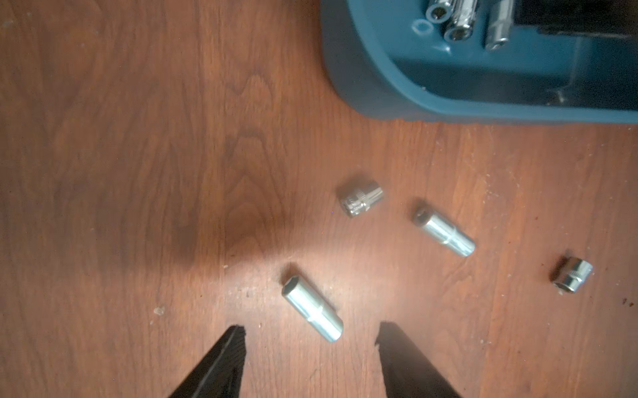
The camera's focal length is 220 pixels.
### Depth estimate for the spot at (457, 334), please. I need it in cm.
The camera is 19.7 centimetres from the spot at (457, 334).

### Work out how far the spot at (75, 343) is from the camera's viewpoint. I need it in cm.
13.2 centimetres.

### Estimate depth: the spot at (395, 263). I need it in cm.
Estimated at 17.4 centimetres.

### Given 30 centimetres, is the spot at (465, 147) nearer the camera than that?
Yes.

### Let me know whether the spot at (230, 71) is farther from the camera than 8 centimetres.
Yes.

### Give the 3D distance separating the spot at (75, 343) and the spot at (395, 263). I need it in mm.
Around 212 millimetres, point to point.

